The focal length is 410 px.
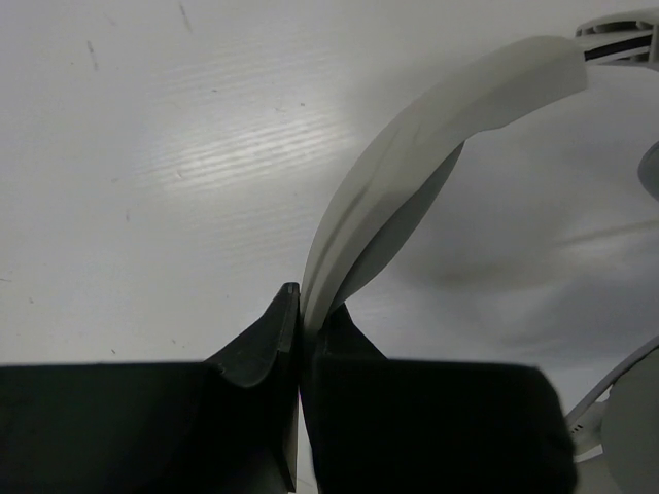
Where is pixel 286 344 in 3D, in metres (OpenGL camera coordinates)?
(-0.010, -0.021, -0.091)

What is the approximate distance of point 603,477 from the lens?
0.164m

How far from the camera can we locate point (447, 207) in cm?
25.8

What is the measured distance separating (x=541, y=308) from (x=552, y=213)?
0.065 meters

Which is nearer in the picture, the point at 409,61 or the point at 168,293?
the point at 409,61

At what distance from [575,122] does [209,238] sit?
9.49 inches

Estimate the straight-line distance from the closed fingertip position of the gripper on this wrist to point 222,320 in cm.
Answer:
16.6

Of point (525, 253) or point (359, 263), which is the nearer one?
point (359, 263)

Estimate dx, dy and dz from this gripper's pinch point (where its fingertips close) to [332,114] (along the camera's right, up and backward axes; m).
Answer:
(0.008, 0.100, -0.098)

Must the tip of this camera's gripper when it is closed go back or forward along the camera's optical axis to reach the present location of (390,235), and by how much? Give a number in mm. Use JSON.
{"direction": "back", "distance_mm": 53}

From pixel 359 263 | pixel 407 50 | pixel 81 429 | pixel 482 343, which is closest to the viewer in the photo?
pixel 81 429

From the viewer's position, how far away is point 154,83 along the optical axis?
0.251m

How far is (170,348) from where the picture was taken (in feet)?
1.003

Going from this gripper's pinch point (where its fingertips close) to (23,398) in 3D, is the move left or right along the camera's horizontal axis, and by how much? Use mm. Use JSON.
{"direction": "left", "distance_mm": 19}

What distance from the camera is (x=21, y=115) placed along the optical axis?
26.3 cm

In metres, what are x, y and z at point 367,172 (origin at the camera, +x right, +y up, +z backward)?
(0.009, 0.019, -0.097)

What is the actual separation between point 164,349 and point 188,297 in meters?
0.050

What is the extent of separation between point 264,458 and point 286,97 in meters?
0.222

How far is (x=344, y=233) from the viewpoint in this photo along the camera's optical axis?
92mm

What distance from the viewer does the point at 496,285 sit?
0.887 feet

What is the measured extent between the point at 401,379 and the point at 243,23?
10.08 inches

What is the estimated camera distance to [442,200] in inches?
10.12

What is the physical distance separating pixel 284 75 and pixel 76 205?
0.556ft

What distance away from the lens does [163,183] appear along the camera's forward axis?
0.882 ft

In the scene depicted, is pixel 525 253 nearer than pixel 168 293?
Yes

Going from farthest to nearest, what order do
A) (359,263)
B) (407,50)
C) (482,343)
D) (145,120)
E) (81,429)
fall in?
(482,343), (145,120), (407,50), (359,263), (81,429)

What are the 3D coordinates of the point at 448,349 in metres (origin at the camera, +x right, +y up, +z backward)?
(0.085, -0.070, -0.287)
